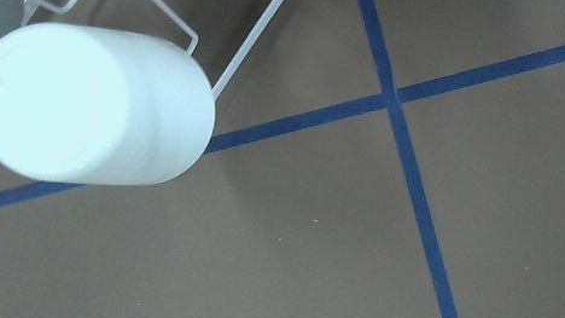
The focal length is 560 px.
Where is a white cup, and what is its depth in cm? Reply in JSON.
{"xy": [76, 103], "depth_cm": 19.4}
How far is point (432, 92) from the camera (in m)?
0.351
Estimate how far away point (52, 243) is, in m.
0.359
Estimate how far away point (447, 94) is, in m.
0.350
